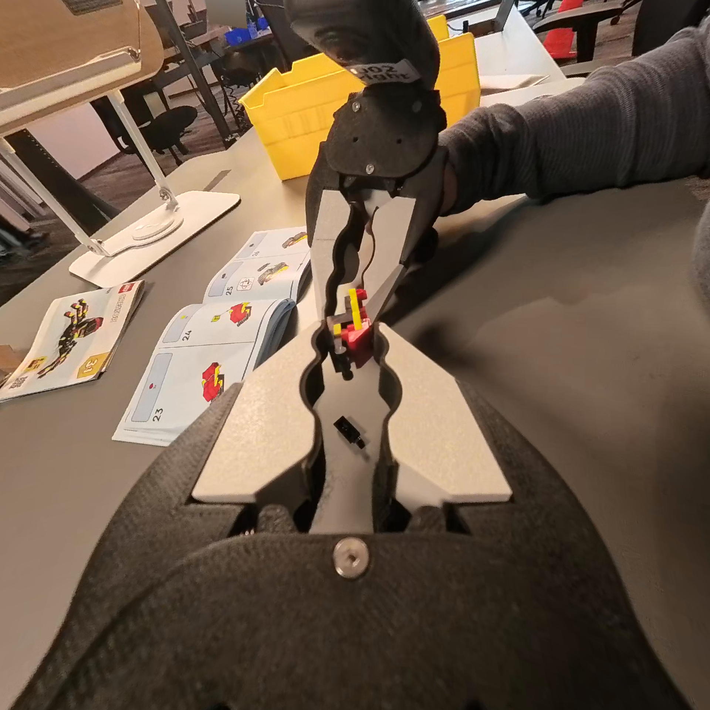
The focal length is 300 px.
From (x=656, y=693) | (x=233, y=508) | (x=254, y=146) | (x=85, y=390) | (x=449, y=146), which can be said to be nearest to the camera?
(x=656, y=693)

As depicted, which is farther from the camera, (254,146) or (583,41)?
(583,41)

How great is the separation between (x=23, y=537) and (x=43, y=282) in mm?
397

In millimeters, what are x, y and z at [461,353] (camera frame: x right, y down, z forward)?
(70, -1, 197)

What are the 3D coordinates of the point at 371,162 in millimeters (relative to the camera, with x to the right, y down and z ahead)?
(11, -124, 192)

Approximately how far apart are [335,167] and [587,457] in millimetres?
223

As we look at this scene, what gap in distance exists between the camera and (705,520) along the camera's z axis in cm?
12.1

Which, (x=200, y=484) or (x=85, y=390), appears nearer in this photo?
(x=200, y=484)

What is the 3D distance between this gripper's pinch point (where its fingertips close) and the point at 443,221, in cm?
20.6

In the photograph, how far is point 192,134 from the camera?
3.68 m

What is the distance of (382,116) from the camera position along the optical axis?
0.19m

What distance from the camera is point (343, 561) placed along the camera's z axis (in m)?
0.05

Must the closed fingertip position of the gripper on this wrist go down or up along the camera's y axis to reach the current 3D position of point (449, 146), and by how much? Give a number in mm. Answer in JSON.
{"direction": "up", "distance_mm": 145}

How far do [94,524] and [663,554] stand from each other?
284mm

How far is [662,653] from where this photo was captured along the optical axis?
0.10 meters

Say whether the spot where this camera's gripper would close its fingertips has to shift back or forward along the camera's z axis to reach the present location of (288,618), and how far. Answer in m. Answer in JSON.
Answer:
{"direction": "back", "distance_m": 0.109}

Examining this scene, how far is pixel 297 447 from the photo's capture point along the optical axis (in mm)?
74

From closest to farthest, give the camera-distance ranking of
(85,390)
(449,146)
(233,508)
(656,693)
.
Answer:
(656,693), (233,508), (449,146), (85,390)

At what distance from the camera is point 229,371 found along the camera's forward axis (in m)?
0.21

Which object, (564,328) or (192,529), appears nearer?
(192,529)

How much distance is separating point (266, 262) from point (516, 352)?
246mm

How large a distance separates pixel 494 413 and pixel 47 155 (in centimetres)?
283.2

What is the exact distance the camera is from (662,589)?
112 mm

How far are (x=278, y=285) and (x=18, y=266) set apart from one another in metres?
3.72

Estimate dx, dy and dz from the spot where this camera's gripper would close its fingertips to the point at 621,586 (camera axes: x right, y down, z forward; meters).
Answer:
(0.045, 0.054, -0.102)

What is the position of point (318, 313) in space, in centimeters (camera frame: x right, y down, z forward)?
(-2.7, -3.0, 22.0)

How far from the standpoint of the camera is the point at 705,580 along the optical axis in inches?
4.37
